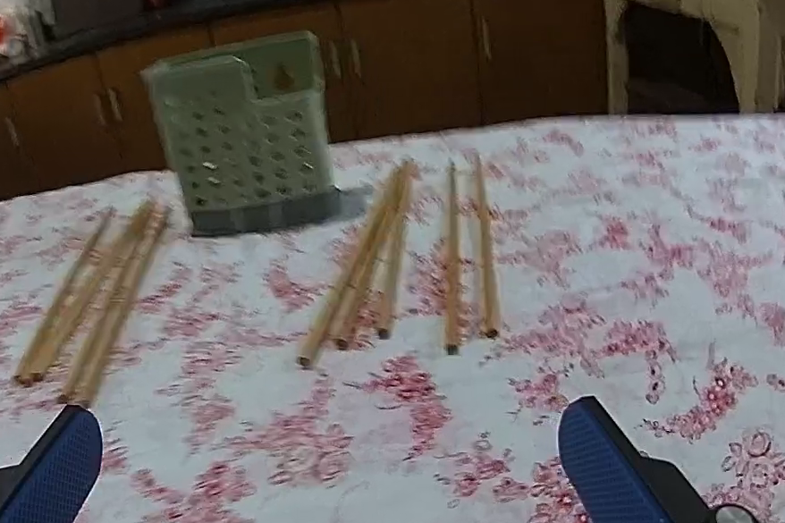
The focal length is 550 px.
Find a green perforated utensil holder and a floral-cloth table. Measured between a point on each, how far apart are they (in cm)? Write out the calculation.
Green perforated utensil holder: at (249, 156), depth ≈ 42.0 cm
Floral-cloth table: at (736, 294), depth ≈ 27.6 cm
Gap across the image ≈ 33.1 cm
Depth gap = 42.0 − 27.6 = 14.4 cm
Distance = √(gap across the image² + depth gap²) = √(33.1² + 14.4²) = 36.1 cm
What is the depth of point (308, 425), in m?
0.261
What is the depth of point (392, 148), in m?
0.563
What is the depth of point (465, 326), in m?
0.303
